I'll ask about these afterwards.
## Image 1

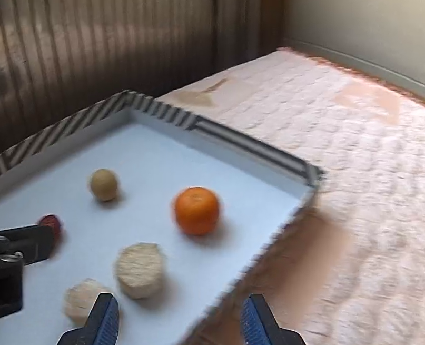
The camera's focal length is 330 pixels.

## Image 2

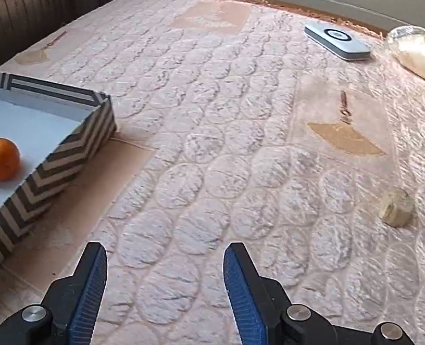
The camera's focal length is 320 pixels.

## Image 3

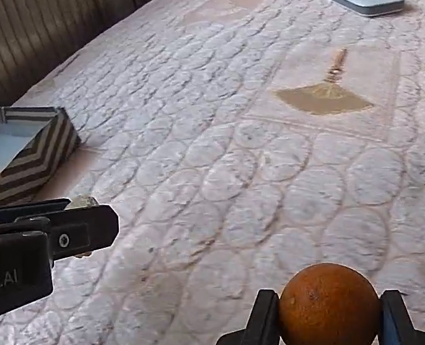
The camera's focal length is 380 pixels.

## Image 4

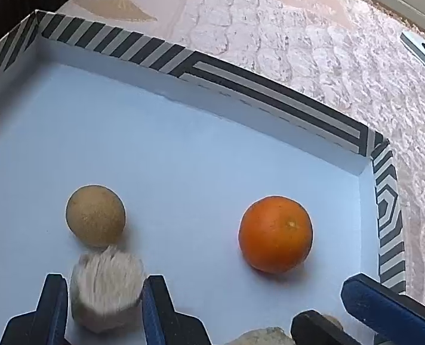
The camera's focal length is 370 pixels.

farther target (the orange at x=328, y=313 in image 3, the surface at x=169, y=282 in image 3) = The surface at x=169, y=282 in image 3.
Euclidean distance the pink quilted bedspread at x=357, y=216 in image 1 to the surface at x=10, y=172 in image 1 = 30.7cm.
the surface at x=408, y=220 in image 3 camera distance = 16.7cm.
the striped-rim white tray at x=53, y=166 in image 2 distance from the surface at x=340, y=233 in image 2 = 19.5cm.
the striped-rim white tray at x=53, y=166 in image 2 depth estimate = 18.9cm.
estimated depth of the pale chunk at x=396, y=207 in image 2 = 20.1cm.
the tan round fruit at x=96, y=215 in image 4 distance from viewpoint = 13.5cm.
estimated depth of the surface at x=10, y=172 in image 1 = 25.2cm.
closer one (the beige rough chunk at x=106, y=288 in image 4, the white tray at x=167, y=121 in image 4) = The beige rough chunk.
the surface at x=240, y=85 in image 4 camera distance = 20.4cm.
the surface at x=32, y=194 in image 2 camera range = 17.6cm.
